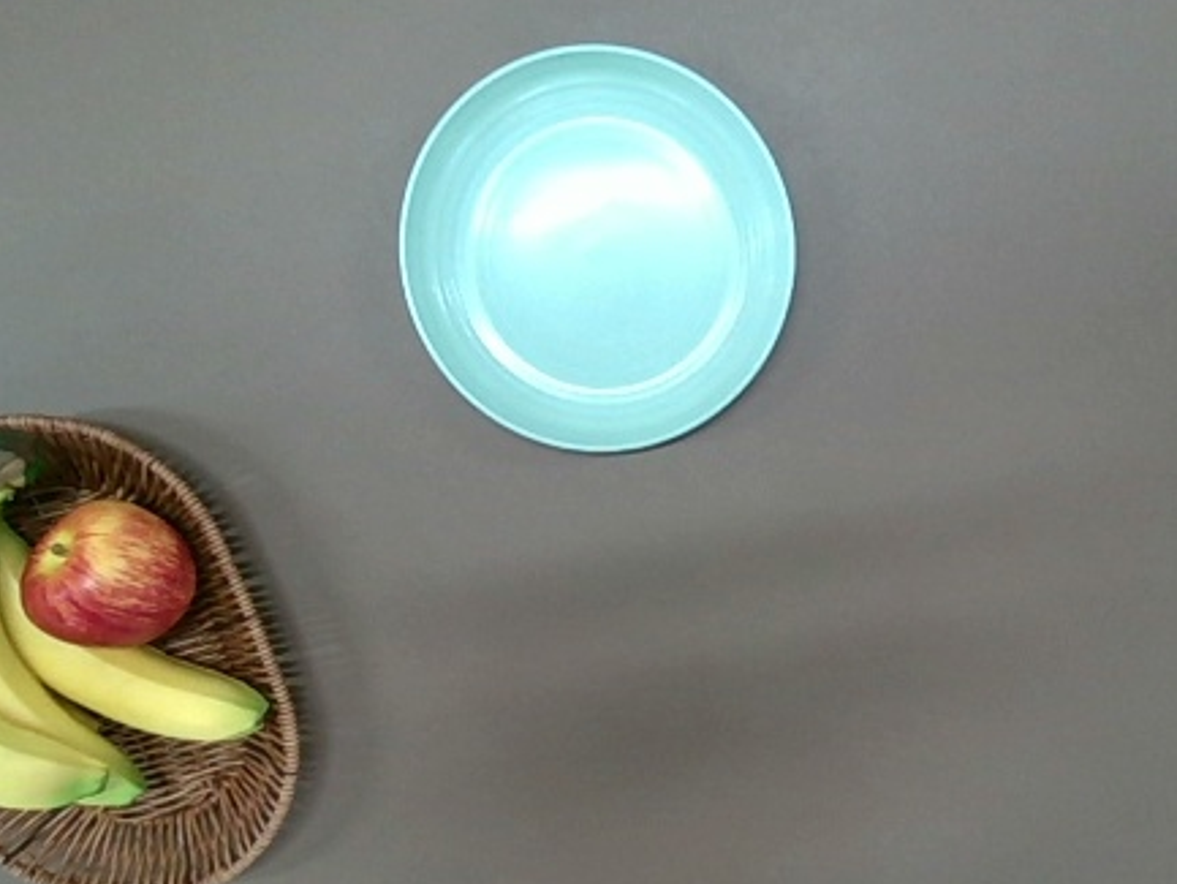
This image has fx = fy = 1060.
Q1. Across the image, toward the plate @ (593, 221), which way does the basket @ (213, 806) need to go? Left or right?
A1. right

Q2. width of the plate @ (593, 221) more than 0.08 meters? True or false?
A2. true

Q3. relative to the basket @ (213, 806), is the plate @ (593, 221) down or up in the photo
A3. up

